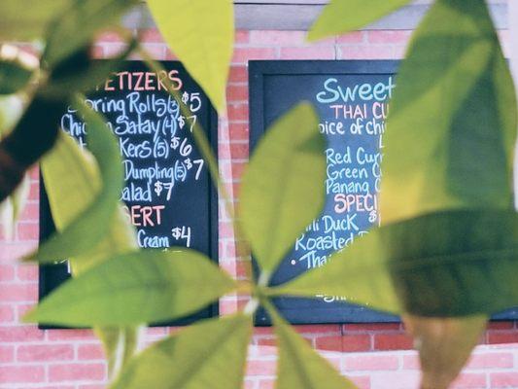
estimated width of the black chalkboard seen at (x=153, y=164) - 0.59 m
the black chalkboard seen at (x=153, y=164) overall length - 0.93 m
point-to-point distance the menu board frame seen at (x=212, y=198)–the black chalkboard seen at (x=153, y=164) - 0.25 m
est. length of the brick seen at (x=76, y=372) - 0.20 m
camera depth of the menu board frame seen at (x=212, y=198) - 3.59 m
